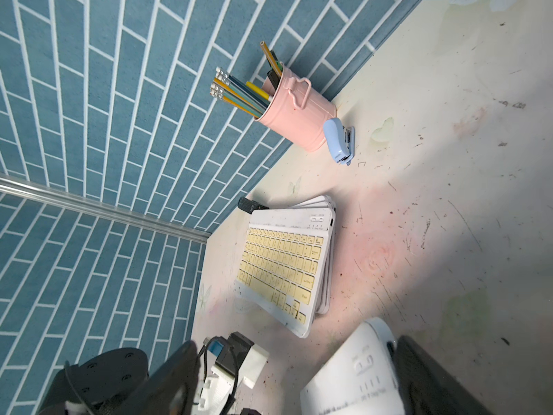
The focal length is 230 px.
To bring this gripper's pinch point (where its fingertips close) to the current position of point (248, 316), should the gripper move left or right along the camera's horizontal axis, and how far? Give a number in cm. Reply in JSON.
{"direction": "left", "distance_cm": 5.9}

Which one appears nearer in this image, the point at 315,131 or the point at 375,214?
the point at 375,214

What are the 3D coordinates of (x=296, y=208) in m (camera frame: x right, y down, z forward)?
(0.032, 0.002, 0.355)

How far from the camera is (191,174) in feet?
2.161

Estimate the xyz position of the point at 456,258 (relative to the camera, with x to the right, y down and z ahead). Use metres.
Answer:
(0.155, 0.040, 0.189)

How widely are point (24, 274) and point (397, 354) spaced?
87.3 cm

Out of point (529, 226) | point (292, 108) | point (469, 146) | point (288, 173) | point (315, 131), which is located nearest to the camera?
point (529, 226)

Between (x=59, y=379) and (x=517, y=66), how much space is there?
0.463 metres

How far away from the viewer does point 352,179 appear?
1.073ft

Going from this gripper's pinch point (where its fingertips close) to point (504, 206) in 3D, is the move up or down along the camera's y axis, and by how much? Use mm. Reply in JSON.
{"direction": "up", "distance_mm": 54}

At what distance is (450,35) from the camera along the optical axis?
0.261m

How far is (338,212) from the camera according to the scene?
1.087ft

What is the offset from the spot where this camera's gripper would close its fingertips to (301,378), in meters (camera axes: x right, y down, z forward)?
(0.026, 0.153, 0.200)

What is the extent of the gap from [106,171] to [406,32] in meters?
0.730

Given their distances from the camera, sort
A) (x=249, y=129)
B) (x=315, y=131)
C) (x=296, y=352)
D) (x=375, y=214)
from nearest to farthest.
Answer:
(x=375, y=214)
(x=296, y=352)
(x=315, y=131)
(x=249, y=129)

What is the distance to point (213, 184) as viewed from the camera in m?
0.694

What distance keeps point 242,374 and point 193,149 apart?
49.6cm

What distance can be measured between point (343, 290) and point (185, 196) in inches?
23.77

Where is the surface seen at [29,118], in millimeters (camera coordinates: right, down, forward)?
(-520, -174, 532)

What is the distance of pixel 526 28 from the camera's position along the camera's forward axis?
19.6 cm

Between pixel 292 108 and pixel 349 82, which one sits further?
pixel 349 82

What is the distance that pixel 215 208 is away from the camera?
796 millimetres

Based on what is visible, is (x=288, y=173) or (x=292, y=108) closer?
(x=292, y=108)

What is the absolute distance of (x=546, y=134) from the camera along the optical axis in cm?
16.4

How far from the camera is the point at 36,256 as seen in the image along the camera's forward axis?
0.652m

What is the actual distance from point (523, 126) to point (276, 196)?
38.9 centimetres

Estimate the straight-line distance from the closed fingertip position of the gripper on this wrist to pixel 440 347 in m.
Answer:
0.163
